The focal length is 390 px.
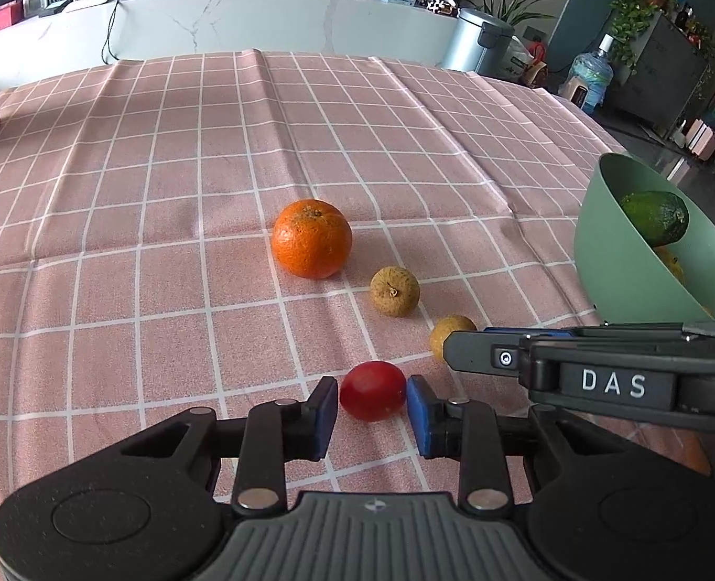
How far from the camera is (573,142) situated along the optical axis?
46.5cm

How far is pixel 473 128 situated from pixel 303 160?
21.7cm

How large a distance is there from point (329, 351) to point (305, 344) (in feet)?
0.041

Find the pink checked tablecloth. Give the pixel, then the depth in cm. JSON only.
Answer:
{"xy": [162, 236], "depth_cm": 21.2}

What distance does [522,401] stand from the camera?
0.636 ft

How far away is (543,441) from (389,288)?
0.127m

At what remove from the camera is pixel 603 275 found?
221mm

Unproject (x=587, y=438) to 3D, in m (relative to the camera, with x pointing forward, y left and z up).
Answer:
(0.075, -0.053, -0.034)

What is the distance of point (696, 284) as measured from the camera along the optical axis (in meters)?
0.270

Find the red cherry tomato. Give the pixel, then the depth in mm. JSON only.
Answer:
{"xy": [373, 397], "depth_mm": 148}

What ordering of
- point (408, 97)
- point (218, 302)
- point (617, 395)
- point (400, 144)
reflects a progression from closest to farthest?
point (617, 395)
point (218, 302)
point (400, 144)
point (408, 97)

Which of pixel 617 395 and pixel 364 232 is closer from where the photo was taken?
pixel 617 395

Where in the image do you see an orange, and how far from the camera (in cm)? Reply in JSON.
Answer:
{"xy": [311, 238], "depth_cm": 19.3}

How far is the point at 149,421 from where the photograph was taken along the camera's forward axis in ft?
0.487

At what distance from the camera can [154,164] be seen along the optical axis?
0.251 meters

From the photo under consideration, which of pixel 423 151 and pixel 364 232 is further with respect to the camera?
pixel 423 151

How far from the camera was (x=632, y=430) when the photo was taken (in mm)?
194

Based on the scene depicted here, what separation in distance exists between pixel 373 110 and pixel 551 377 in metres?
0.332

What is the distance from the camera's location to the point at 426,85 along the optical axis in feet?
1.478

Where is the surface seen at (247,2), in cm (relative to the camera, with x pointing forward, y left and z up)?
(117.1, 44.1, 111.1)
